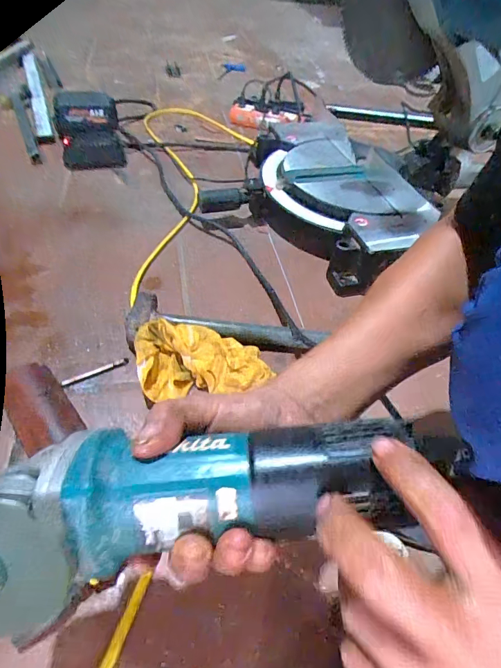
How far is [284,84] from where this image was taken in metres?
0.963

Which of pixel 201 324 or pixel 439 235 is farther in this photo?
pixel 201 324

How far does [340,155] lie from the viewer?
78.0 centimetres

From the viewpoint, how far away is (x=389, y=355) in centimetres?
31.0

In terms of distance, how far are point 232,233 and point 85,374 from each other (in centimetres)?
35.4

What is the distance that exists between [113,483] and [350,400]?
0.173m

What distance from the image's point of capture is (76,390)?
18.85 inches

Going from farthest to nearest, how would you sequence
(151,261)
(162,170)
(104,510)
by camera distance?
(162,170) > (151,261) > (104,510)

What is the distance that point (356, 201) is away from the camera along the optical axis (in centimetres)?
68.8

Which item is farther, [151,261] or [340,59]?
[340,59]

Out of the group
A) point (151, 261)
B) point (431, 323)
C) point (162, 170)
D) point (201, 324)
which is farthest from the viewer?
point (162, 170)

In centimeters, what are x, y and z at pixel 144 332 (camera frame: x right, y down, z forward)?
(-12.9, -0.1, 48.6)

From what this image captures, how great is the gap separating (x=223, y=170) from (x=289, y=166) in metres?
0.234

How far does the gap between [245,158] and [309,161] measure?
0.685 feet

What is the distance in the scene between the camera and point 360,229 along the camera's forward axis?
634 millimetres

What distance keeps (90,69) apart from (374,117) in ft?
2.573

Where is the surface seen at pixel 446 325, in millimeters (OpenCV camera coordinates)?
(149, -7, 304)

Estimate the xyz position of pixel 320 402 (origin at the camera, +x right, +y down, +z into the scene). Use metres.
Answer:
(0.052, 0.051, 0.294)

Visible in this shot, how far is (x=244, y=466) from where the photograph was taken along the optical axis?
0.226 meters

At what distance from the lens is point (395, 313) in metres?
0.321

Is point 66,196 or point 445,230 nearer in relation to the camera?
point 445,230

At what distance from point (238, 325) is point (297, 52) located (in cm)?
180.1

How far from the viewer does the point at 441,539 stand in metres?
0.166
